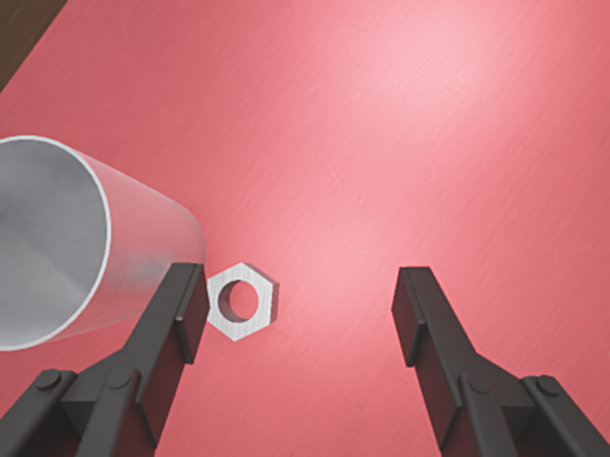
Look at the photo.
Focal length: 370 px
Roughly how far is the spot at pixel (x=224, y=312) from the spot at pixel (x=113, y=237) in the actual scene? Approximately 78 mm.
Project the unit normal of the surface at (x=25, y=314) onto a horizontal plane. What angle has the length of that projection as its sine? Approximately 87°.
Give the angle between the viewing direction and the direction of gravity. Approximately 11°.
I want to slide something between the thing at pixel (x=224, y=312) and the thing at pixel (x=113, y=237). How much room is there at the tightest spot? Approximately 10 mm.
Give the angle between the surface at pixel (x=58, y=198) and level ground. Approximately 87°.
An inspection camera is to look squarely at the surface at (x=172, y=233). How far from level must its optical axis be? Approximately 4°.
